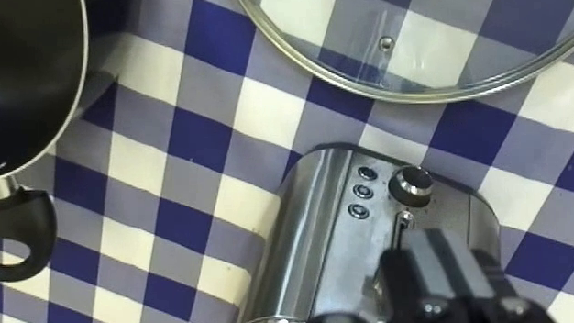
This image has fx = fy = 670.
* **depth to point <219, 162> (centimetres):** 50.7
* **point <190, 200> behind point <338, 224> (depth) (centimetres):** 14.1
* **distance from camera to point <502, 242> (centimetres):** 47.9
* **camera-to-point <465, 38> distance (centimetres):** 41.5
